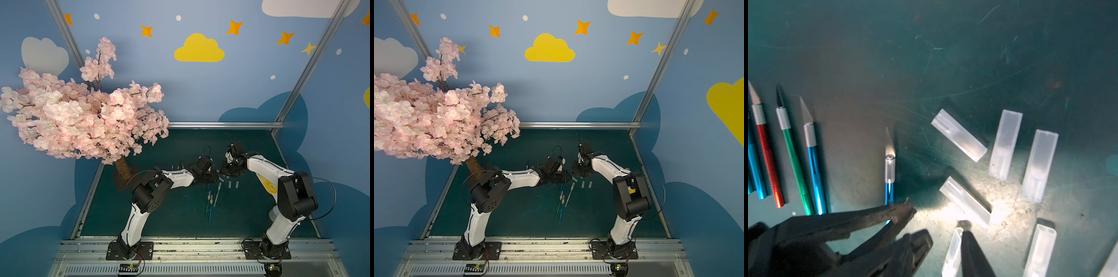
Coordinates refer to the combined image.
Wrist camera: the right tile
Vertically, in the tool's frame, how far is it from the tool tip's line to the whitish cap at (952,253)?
Down by 0.057 m
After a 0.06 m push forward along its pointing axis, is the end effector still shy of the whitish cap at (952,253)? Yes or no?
No
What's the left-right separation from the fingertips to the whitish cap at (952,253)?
Right by 0.014 m
